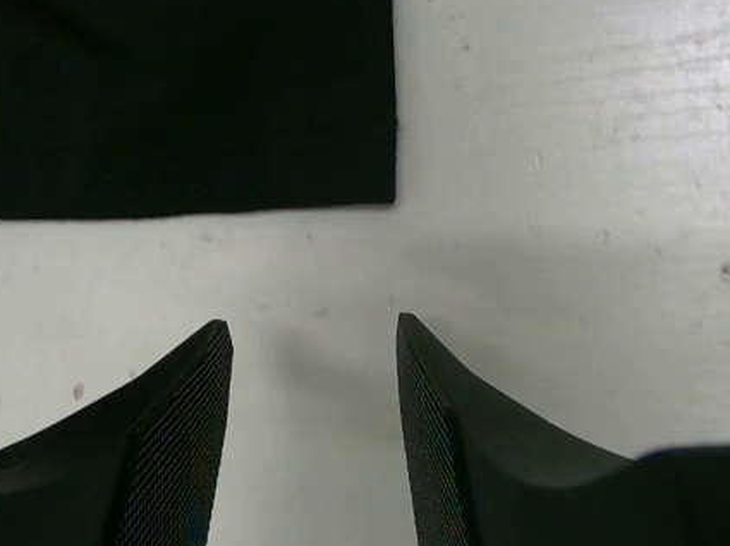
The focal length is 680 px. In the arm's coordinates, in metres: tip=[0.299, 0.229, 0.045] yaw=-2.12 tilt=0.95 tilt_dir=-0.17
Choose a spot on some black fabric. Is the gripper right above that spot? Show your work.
Black fabric: pixel (43, 23)
Where the gripper would land: (362, 318)
Error right in the picture ≈ -0.105 m
Error up in the picture ≈ 0.089 m
Picture right, in the arm's axes = (cos(yaw), sin(yaw)) = (cos(-2.12), sin(-2.12)) = (-0.522, -0.853)
Picture up, in the arm's axes = (-sin(yaw), cos(yaw)) = (0.853, -0.522)
Move = error right * picture right + error up * picture up = -0.105 * (-0.522, -0.853) + 0.089 * (0.853, -0.522) = (0.131, 0.043) m
New position = tip + move = (0.299, 0.229) + (0.131, 0.043) = (0.430, 0.272) m
Length of the move = sqrt(0.131^2 + 0.043^2) = 0.138 m
Lined up (within 0.02 m)? 0.138 >= 0.02, so no
